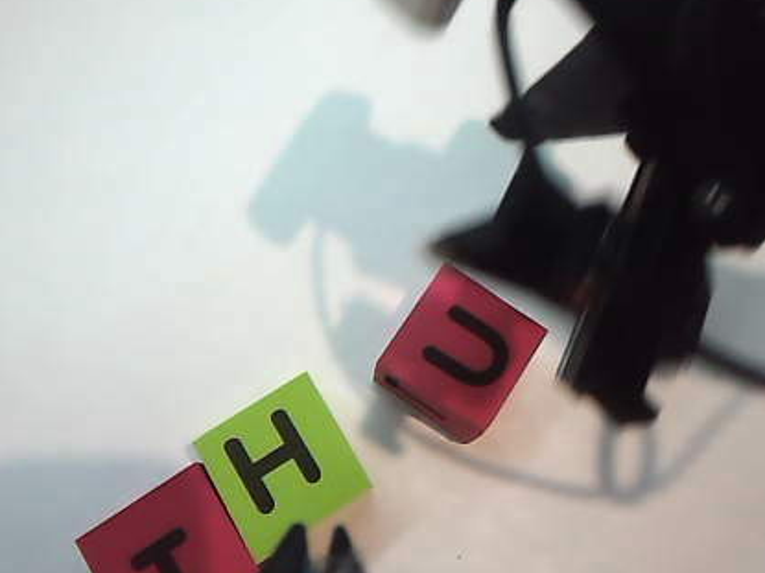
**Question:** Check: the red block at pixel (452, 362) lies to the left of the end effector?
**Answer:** no

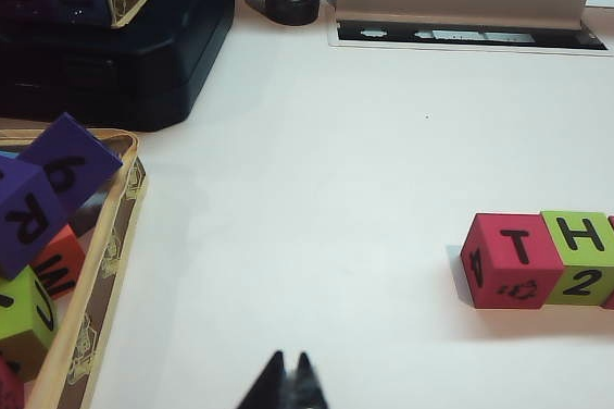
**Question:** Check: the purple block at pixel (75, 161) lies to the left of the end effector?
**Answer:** yes

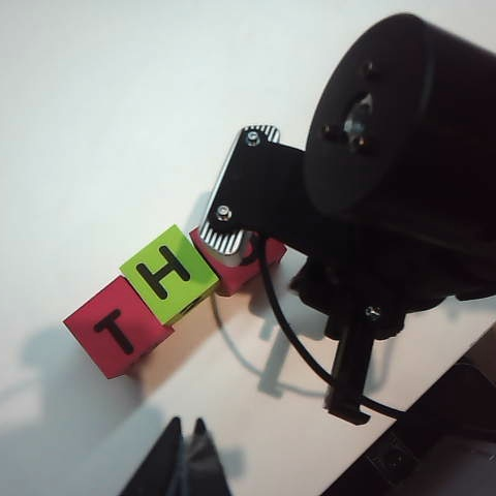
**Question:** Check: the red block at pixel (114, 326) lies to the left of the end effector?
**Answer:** yes

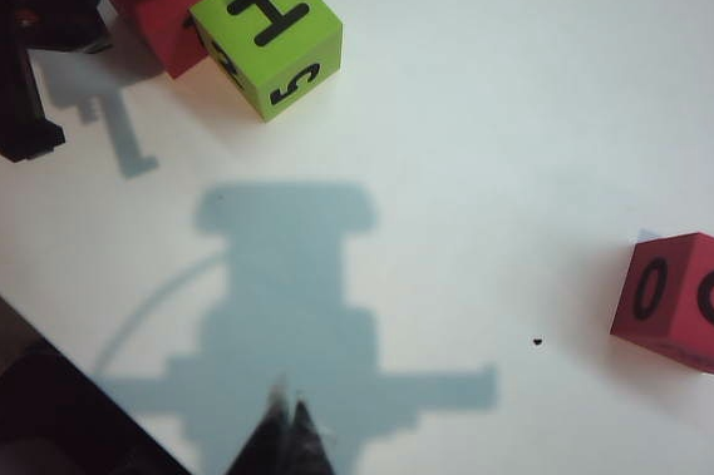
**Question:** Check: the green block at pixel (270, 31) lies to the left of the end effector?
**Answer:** yes

